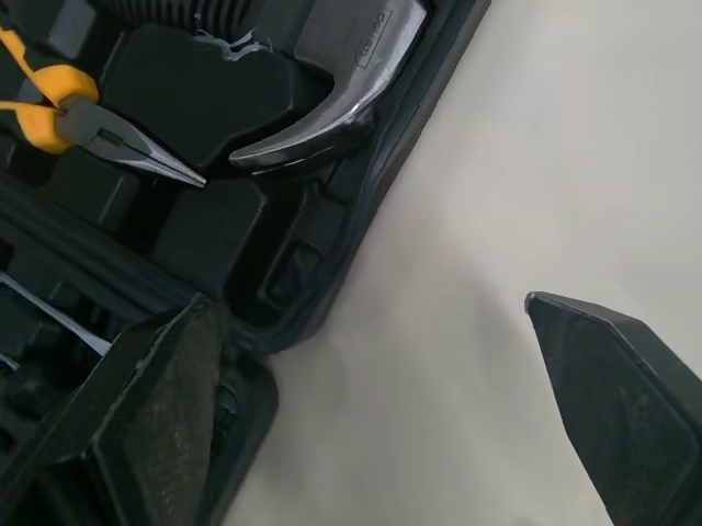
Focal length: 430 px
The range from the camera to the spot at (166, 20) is 158 millimetres.
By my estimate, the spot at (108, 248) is 149 millimetres from the camera.
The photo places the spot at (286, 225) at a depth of 139 millimetres.
